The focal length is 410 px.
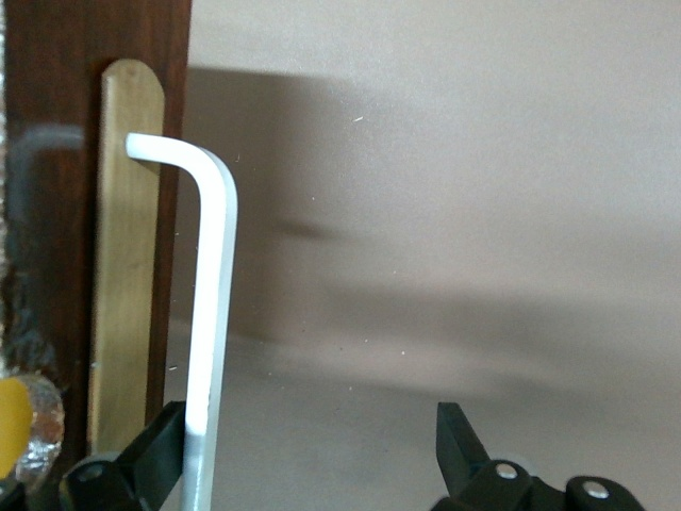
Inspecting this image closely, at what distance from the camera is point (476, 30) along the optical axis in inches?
9.44

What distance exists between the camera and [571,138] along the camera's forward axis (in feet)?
0.792

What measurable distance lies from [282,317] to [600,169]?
0.714 feet

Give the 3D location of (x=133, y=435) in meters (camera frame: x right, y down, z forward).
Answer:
(-0.079, 0.066, 0.153)

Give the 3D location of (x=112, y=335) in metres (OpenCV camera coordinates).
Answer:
(-0.078, 0.026, 0.138)

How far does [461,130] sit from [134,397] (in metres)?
0.219

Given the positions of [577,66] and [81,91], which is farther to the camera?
[577,66]

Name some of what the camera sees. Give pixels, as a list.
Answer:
- white loop handle [213,297]

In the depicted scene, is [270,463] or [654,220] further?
[270,463]

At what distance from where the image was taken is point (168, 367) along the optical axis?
0.295m

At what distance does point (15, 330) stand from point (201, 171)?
0.218 ft

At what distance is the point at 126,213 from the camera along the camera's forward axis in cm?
13.6

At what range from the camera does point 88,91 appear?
0.121 metres

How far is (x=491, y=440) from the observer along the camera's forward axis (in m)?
0.273

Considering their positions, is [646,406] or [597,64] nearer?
[597,64]

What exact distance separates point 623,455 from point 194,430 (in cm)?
27.1

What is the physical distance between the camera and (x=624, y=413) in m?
0.259

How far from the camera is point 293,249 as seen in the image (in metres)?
0.272
